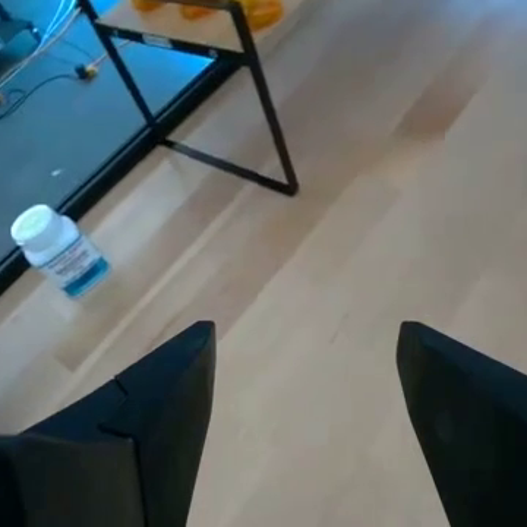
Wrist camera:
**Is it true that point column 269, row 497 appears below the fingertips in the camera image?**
yes

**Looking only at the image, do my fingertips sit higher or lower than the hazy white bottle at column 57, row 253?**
lower

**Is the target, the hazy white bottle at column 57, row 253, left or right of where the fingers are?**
left

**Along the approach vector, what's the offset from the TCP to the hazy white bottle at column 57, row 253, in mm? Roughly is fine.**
292

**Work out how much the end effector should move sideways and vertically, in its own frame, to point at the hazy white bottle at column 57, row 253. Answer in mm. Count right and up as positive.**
[-189, -73]

